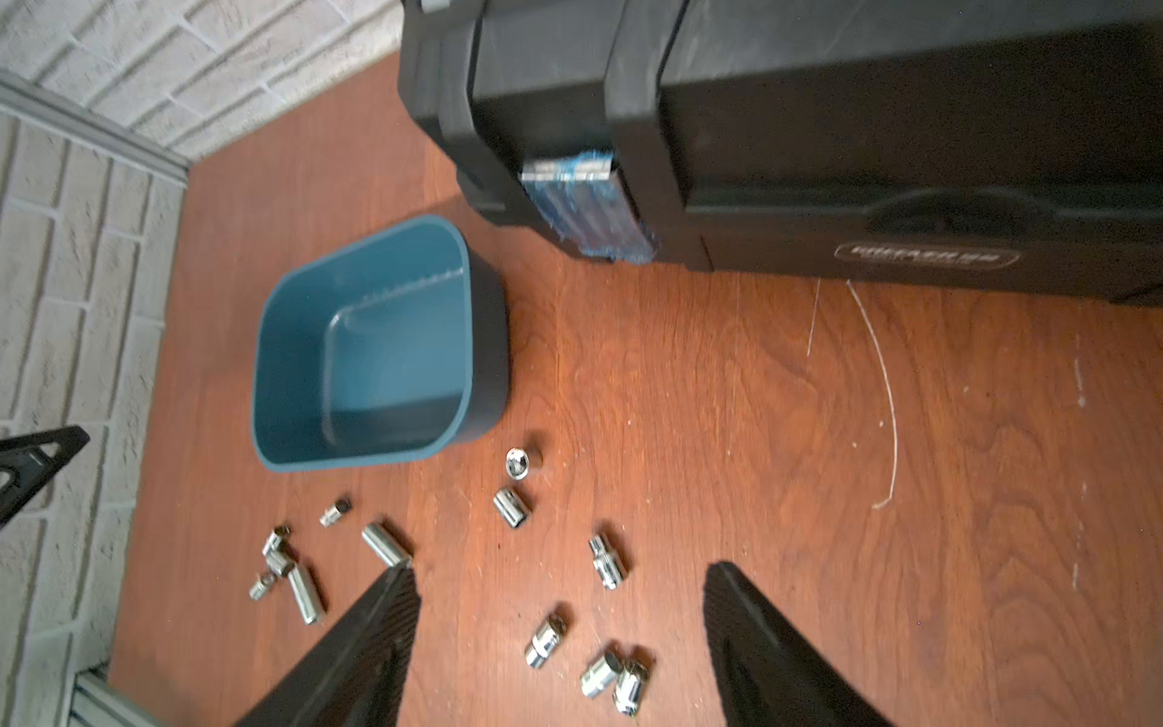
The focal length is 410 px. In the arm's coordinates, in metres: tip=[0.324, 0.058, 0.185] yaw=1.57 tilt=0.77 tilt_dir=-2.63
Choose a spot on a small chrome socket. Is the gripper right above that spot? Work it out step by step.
Small chrome socket: pixel (607, 561)
Spot straight below the gripper: (692, 500)
Gap right in the image ≈ -0.052 m
Gap up in the image ≈ -0.037 m
Image right, in the arm's axes = (cos(yaw), sin(yaw)) = (cos(1.57), sin(1.57)) = (0.001, 1.000)
Image up, in the arm's axes = (-sin(yaw), cos(yaw)) = (-1.000, 0.001)
Move = gap right * image right + gap up * image up = -0.052 * (0.001, 1.000) + (-0.037) * (-1.000, 0.001) = (0.037, -0.052) m
New position = tip + move = (0.324, 0.058) + (0.037, -0.052) = (0.361, 0.006) m
Distance to move = sqrt(0.037^2 + (-0.052)^2) = 0.064 m
Lined up (within 0.02 m)? 0.064 >= 0.02, so no
